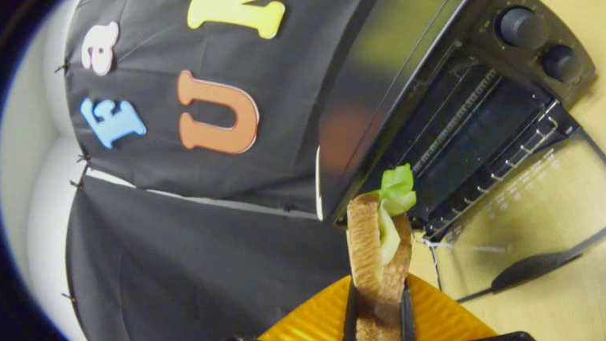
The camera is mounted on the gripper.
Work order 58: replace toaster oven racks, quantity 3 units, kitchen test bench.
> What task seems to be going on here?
The gripper seems to be moving a sandwich into or out of a toaster oven.
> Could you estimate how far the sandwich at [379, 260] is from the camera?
119 mm
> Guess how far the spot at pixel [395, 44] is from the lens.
198 mm
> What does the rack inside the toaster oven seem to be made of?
Metal wire
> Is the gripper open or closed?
The gripper is closed around the item it is holding.
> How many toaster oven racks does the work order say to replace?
3 units
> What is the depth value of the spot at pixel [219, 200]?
1076 mm
